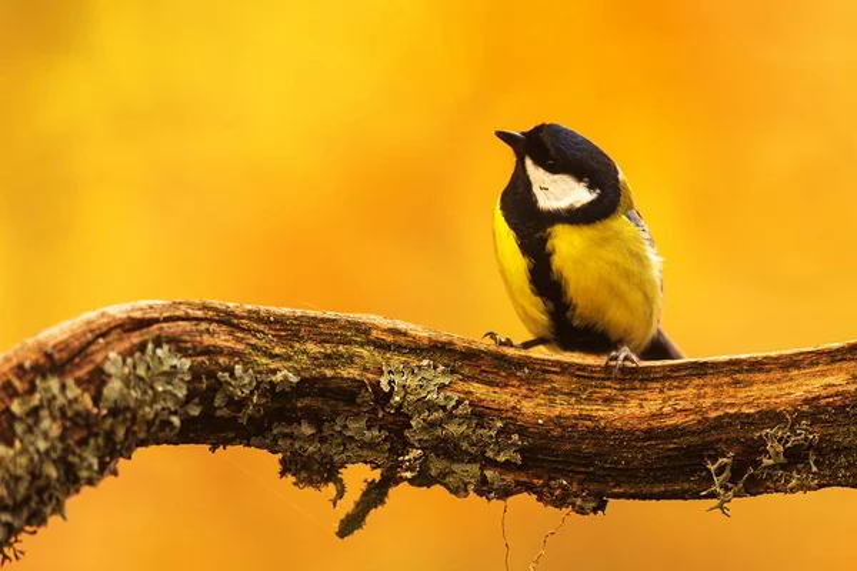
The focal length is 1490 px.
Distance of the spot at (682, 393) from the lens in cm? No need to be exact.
42
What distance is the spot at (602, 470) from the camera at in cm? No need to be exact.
41
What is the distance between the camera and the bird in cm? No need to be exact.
48
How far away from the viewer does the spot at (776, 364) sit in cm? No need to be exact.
42
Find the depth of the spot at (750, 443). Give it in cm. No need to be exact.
41
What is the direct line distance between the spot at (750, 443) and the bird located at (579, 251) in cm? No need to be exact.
9
